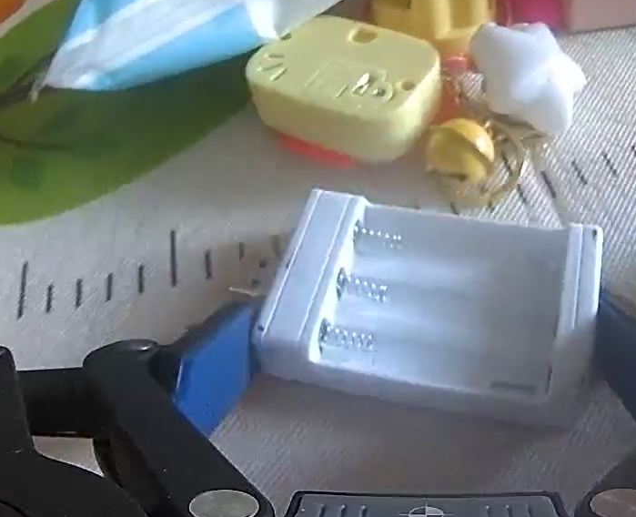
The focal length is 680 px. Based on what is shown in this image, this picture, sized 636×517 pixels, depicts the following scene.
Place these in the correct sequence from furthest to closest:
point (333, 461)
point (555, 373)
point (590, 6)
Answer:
point (590, 6), point (333, 461), point (555, 373)

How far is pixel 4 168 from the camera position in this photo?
23.0 centimetres

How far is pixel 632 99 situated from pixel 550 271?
0.096 meters

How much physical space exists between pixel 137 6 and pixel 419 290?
0.380ft

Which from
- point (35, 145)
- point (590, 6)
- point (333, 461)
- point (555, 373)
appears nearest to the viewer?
point (555, 373)

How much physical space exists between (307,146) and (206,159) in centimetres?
3.7

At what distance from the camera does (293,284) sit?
0.146 metres

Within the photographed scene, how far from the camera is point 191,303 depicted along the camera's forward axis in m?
0.183

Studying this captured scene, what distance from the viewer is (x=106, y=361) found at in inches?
3.91

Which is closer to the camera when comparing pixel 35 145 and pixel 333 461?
pixel 333 461

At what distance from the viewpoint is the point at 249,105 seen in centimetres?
22.5

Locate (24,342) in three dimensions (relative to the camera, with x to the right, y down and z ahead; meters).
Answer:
(-0.086, 0.027, 0.185)

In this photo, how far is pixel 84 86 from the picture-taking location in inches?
7.21

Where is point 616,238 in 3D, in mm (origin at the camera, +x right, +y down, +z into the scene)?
(80, -4, 171)

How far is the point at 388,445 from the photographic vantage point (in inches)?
5.92

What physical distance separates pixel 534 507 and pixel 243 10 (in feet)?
0.554

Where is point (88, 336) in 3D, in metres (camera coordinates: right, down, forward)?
(-0.064, 0.023, 0.183)

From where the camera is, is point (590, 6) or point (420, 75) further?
point (590, 6)

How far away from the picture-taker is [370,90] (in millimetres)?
181

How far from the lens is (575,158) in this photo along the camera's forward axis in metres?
0.189

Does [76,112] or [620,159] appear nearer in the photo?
[620,159]

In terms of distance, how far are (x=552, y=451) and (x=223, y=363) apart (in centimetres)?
7.4

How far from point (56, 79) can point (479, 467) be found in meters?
0.149
